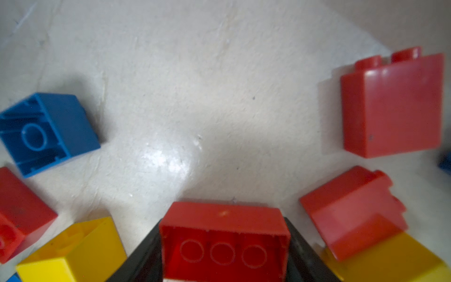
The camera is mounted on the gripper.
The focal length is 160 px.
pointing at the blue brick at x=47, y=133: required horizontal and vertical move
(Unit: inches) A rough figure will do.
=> 4 inches left, 2 inches up
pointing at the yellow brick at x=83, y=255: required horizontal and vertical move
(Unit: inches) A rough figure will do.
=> 3 inches left, 0 inches down
